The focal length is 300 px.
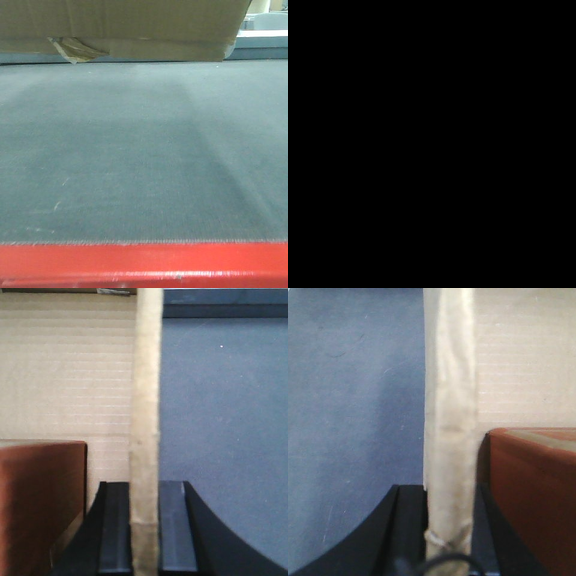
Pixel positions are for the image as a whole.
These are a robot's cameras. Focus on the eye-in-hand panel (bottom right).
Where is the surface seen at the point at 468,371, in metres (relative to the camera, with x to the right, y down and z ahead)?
(0.011, -0.018, 0.086)

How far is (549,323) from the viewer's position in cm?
26.3

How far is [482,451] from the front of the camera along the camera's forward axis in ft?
0.798

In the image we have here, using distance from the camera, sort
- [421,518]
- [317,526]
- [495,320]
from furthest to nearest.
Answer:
[317,526] > [495,320] > [421,518]

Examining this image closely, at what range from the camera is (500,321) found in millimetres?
257

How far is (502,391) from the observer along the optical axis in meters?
0.263

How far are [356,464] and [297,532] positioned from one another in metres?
0.134

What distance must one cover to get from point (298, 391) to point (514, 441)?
1.765 ft

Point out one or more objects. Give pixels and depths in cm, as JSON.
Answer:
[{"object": "red carton", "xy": [549, 493], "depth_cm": 13.9}]

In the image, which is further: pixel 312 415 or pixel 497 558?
pixel 312 415

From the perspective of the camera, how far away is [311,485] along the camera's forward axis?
0.499 m

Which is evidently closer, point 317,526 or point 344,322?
point 317,526

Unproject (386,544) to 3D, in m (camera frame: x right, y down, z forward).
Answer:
(-0.012, 0.030, 0.080)

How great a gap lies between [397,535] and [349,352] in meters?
0.623

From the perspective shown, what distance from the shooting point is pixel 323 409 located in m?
0.574

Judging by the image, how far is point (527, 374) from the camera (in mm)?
264

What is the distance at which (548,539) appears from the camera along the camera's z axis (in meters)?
0.144

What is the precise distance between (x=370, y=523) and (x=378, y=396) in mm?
525
